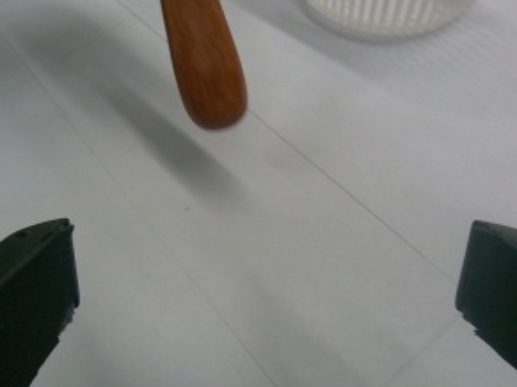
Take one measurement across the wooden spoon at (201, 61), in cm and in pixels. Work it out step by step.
True size: about 2.7 cm
Endpoints: (175, 68), (237, 53)
Apparent size = sqrt((237 - 175)^2 + (68 - 53)^2) = 64 px
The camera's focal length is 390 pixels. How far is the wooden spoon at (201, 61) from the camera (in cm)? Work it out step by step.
Distance = focal length * true size / apparent size = 390 * 2.7 / 64 = 16.5 cm
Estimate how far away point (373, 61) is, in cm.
24.6
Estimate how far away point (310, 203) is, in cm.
20.6
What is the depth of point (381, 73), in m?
0.241
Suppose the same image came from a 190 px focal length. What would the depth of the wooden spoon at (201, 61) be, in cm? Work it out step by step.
Distance = focal length * true size / apparent size = 190 * 2.7 / 64 = 8.0 cm
